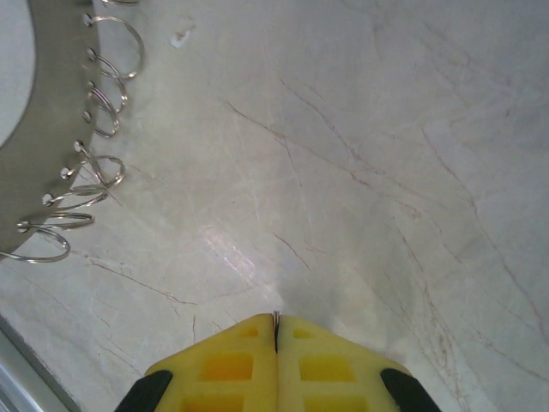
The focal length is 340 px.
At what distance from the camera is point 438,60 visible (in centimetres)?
10.5

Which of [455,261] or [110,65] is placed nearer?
[455,261]

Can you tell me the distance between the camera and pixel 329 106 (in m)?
0.115

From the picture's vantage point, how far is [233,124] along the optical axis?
4.95 inches

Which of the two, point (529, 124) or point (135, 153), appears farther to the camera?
point (135, 153)

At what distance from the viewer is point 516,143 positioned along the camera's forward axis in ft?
0.331

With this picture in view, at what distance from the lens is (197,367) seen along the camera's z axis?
66mm

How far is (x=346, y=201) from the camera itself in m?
0.117

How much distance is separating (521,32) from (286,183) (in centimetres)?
8.4

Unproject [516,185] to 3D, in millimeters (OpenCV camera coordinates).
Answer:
(75, -7, 102)

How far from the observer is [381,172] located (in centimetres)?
11.3

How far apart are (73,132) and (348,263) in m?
0.123

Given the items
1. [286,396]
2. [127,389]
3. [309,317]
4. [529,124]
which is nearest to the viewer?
[286,396]

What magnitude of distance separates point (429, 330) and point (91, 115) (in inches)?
6.09

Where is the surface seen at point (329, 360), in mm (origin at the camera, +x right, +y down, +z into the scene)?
(13, 33, 71)

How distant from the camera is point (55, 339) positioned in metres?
0.161

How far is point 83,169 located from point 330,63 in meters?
0.112

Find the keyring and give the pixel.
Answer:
[92, 56]
